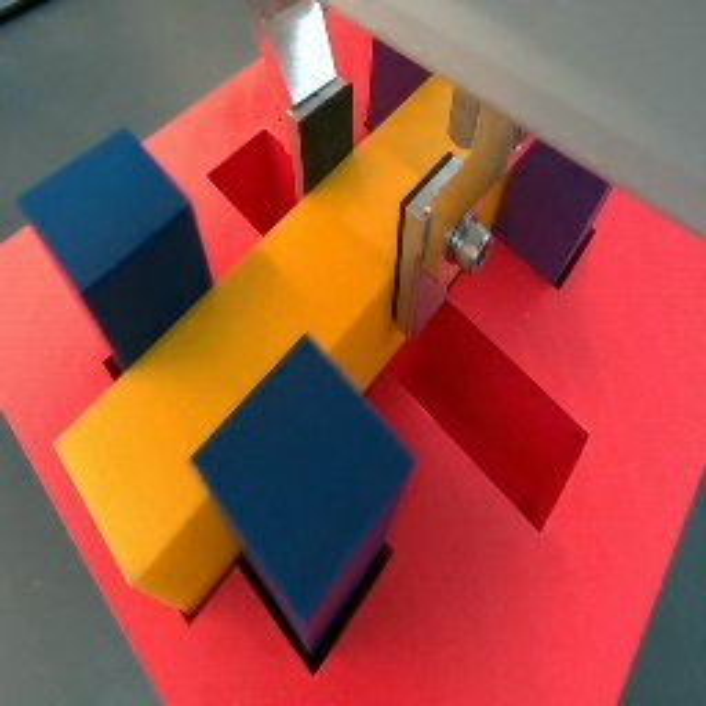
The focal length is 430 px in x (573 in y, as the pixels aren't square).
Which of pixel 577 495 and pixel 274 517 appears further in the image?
pixel 577 495

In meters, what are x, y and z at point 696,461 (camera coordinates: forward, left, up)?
(0.142, -0.117, -0.027)

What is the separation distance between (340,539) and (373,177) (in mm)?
95

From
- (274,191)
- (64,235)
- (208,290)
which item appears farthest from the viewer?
(274,191)

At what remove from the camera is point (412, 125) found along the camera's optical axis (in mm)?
153

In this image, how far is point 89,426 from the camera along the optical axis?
4.16 inches

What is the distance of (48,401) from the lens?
0.461 ft

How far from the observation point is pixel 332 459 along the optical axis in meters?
0.08

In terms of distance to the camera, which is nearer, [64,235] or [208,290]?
[64,235]

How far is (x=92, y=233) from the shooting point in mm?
99

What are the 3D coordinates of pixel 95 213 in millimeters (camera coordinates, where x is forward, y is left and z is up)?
(101, 59, 25)

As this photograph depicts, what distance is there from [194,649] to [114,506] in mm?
40

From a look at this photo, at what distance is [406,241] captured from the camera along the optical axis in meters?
0.11

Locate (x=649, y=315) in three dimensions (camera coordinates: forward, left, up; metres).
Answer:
(0.166, -0.118, 0.011)

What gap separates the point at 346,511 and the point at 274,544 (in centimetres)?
1.3

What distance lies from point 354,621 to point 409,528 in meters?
0.03

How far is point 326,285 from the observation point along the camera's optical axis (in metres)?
0.12

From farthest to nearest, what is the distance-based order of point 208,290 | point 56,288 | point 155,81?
1. point 155,81
2. point 56,288
3. point 208,290

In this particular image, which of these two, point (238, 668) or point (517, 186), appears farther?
point (517, 186)

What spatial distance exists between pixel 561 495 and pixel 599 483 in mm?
14

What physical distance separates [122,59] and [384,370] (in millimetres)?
276

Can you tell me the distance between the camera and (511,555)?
12.8cm

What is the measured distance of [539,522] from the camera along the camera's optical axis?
5.62 inches
